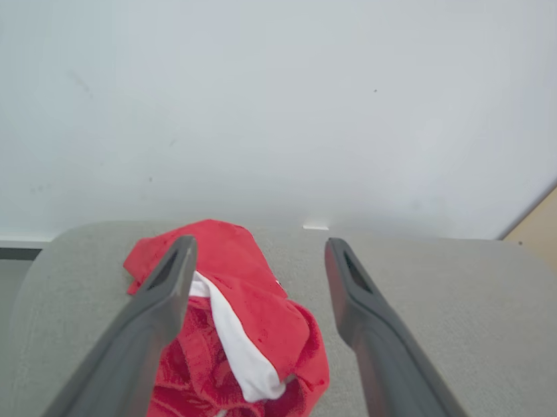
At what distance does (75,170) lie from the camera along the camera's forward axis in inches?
23.08

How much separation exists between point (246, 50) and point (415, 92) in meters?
0.332

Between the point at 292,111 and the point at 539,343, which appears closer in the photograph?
the point at 539,343

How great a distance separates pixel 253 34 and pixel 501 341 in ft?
1.834

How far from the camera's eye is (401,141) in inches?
27.86

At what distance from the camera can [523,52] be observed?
631mm

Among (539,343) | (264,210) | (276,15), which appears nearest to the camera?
(539,343)

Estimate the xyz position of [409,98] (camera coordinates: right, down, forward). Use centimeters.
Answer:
(25.0, -21.2, 64.9)

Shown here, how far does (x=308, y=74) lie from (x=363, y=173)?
26.3 centimetres

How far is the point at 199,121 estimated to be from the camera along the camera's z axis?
23.18 inches

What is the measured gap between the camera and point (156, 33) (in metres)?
0.489

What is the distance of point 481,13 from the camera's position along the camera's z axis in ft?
1.882

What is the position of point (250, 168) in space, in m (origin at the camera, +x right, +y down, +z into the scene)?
(-0.059, -0.081, 0.675)

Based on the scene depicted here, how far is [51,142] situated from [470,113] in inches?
31.83

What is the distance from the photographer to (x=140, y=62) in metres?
0.508

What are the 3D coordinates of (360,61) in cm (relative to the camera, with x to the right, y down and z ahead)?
(14.1, -25.6, 58.4)

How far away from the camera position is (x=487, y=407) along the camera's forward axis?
1.067 feet

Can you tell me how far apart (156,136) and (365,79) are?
1.281 feet

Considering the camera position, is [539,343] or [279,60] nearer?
[539,343]

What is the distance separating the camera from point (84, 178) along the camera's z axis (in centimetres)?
59.9

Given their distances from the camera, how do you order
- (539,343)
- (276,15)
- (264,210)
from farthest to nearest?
(264,210), (276,15), (539,343)

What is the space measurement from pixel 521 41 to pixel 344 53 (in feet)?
1.127
